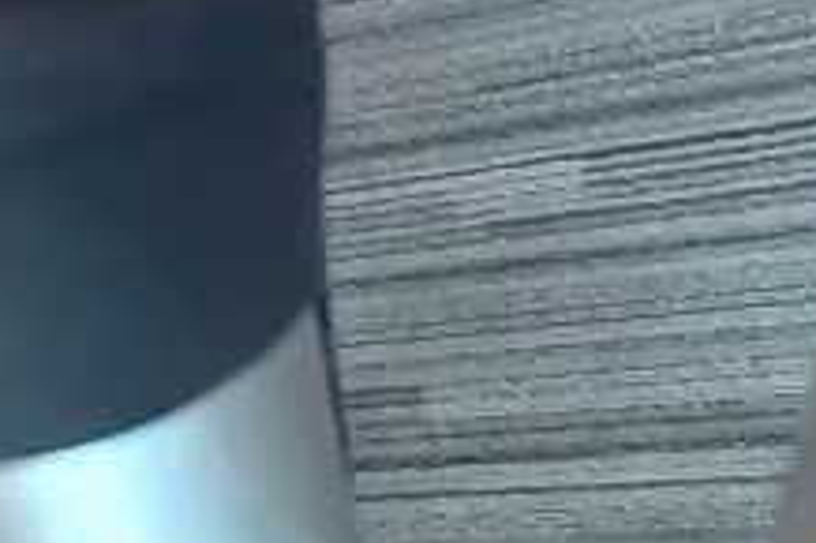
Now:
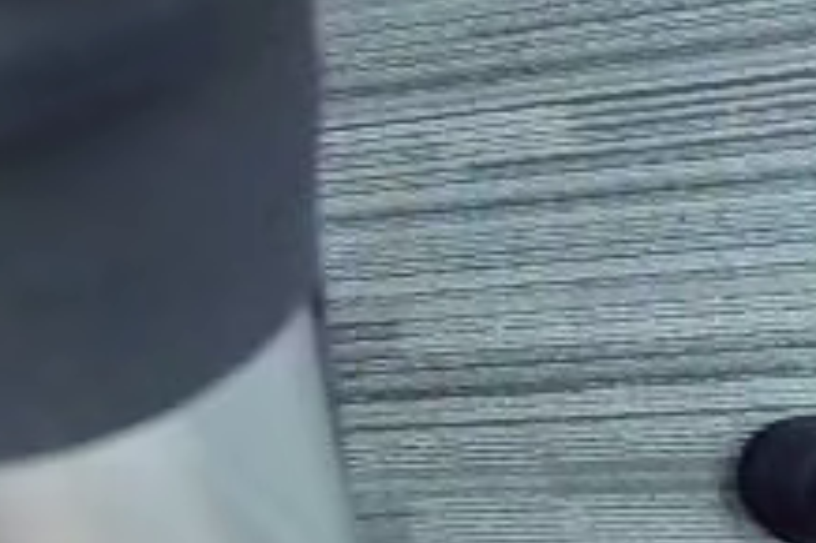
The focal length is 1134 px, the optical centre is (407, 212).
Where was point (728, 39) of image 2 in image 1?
[746, 85]
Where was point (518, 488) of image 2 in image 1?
out of view
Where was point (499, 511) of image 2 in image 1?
out of view
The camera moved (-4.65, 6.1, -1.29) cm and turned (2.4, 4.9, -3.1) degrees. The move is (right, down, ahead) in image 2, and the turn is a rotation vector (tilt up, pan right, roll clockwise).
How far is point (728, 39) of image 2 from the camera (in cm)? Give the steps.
Same point in image 1: (746, 85)
Lens distortion: small
Without the rotation = (746, 85) rotated by (-2.4, -4.9, 3.1) degrees = (647, 151)
Shift in y = 151 - 39 = 112 px
Pixels from centre = 151 - 212 = -61 px
Depth = (focal length * move down - pixels from centre * move ahead) / shift = (1134 * 6.1 - (-61) * (-1.29)) / 112 = (6917.4 - 78.69) / 112 = 6838.71 / 112 = 61.1 cm
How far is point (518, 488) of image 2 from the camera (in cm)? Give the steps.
Same point in image 1: out of view, so can't triangulate
Depth by eye ~ 60.5 cm
